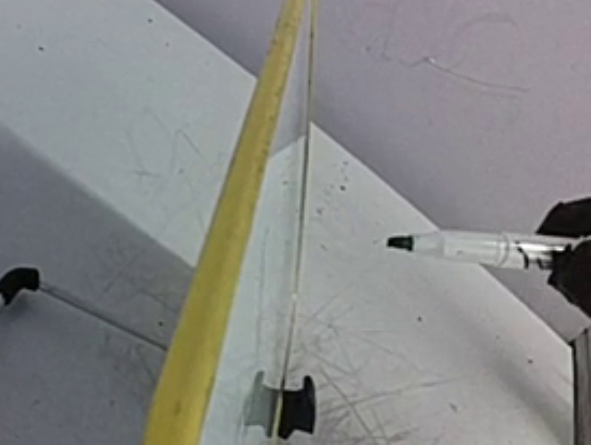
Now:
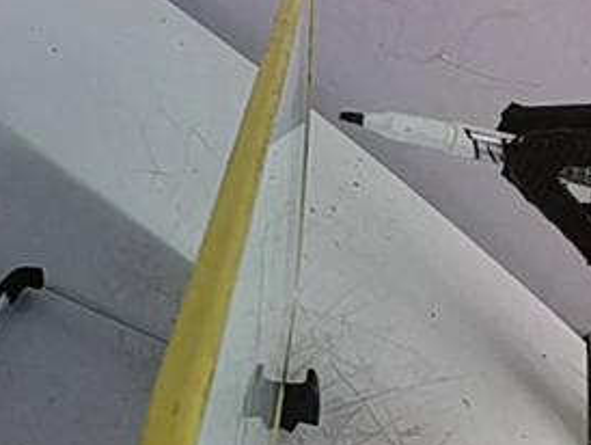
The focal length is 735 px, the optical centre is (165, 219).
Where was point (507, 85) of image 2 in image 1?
[496, 90]
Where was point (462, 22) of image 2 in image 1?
[451, 26]
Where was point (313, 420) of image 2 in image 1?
[309, 427]
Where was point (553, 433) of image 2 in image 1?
[539, 438]
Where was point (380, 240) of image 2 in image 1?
[367, 244]
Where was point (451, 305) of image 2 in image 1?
[438, 310]
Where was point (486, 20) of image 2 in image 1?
[474, 25]
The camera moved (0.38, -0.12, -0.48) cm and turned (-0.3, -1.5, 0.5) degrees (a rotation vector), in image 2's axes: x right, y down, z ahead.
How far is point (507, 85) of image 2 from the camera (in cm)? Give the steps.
Same point in image 1: (496, 90)
Lens distortion: too large to triangulate
Estimated depth ≈ 60.9 cm
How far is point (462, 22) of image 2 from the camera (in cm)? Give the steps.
Same point in image 1: (451, 26)
Lens distortion: too large to triangulate
Estimated depth ≈ 60.9 cm
